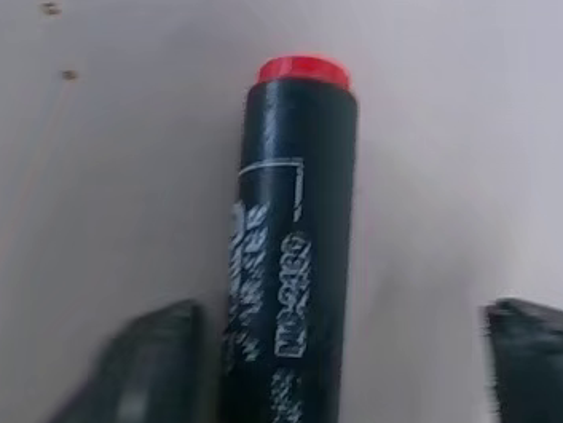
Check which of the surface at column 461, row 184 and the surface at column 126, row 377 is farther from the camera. The surface at column 461, row 184.
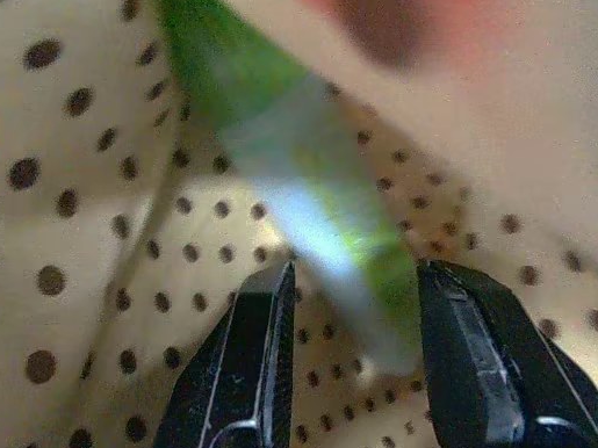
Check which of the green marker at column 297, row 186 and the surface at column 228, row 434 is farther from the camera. The green marker at column 297, row 186.
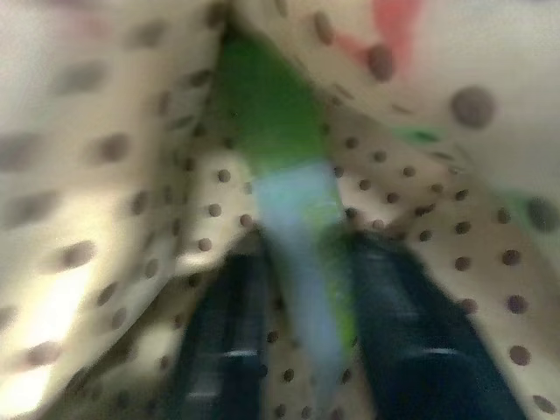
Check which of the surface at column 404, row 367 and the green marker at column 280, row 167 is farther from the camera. The green marker at column 280, row 167.
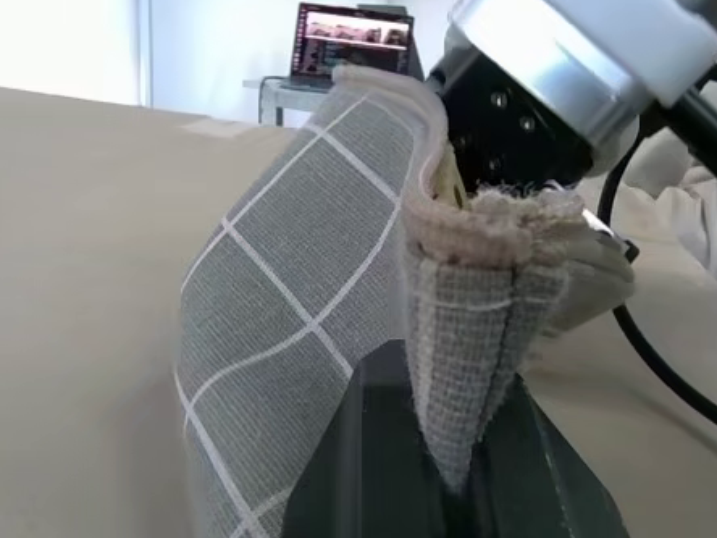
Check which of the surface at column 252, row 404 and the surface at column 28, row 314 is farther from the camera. The surface at column 28, row 314.
